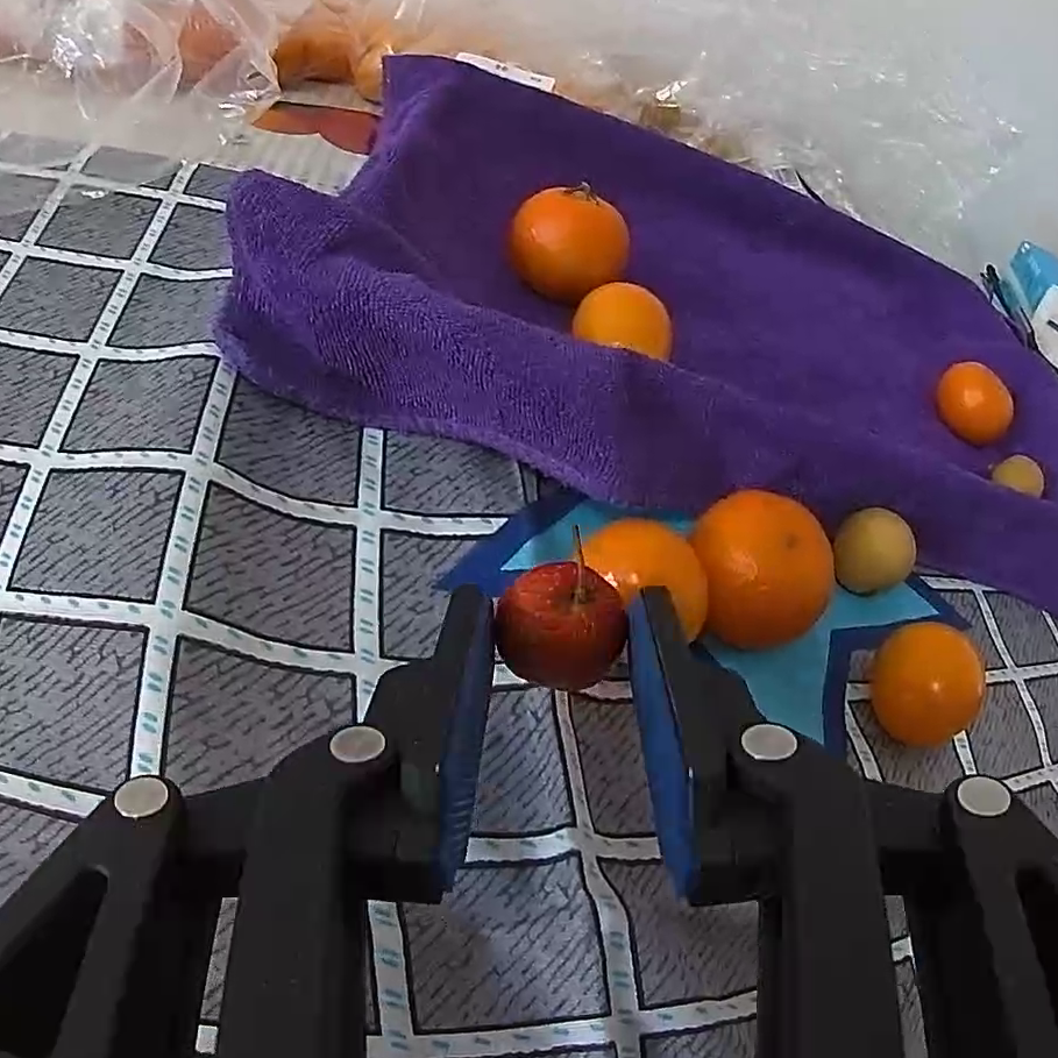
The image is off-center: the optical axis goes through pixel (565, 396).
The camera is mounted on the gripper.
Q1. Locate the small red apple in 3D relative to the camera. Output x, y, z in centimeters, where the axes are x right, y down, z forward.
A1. 0.0, 3.2, 11.3

